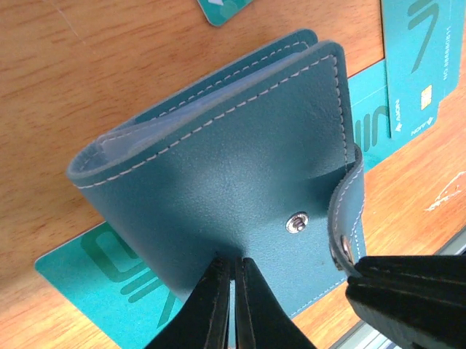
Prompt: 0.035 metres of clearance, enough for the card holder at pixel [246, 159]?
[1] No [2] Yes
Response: 1

